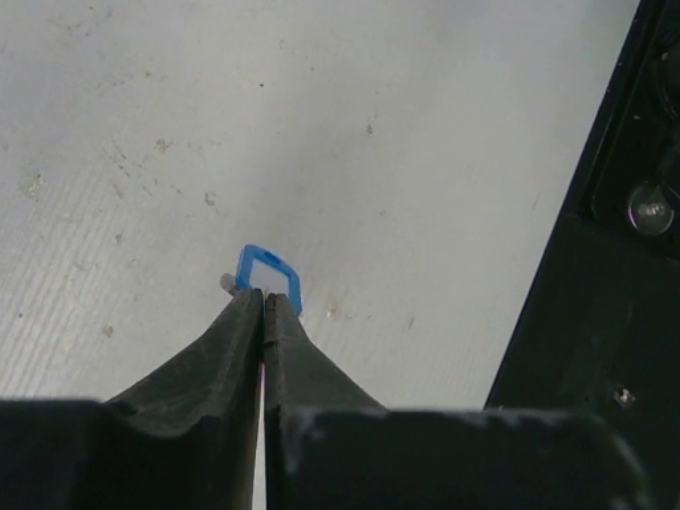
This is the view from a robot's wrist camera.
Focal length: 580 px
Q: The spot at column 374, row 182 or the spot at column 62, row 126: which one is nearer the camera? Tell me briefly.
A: Going with the spot at column 62, row 126.
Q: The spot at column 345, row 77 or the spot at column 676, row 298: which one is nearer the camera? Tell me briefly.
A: Going with the spot at column 345, row 77.
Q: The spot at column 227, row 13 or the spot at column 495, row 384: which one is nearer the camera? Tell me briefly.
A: Going with the spot at column 227, row 13.
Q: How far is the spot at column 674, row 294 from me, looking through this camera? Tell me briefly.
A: The spot at column 674, row 294 sits about 13.7 inches away.
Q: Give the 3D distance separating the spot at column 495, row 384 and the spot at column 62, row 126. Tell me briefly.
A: Estimated: 10.0 inches.
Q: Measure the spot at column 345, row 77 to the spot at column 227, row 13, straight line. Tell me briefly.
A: 2.6 inches or so.
